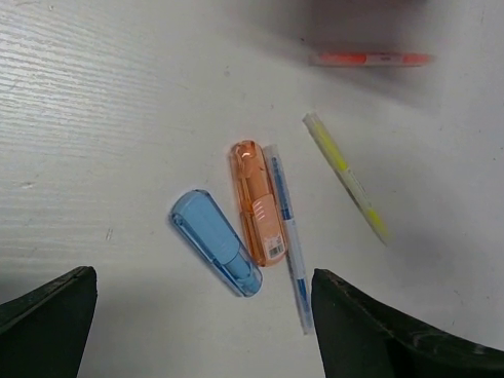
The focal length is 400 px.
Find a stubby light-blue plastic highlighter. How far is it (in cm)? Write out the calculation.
Location: (197, 217)
Edge pixels: (203, 256), (234, 232)
Size in the image = sqrt((234 - 203)^2 + (256 - 232)^2) = 39 px
Actual size ≈ 2.5 cm
Distance from the camera = focal length * actual size / size in the image = 400 * 2.5 / 39 = 25.6 cm
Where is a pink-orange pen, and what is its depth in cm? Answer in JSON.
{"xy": [327, 59], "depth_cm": 29.3}
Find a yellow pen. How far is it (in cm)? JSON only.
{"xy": [318, 130], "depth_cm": 29.6}
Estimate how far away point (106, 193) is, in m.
0.22
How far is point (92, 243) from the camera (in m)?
0.22
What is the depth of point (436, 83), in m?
0.38
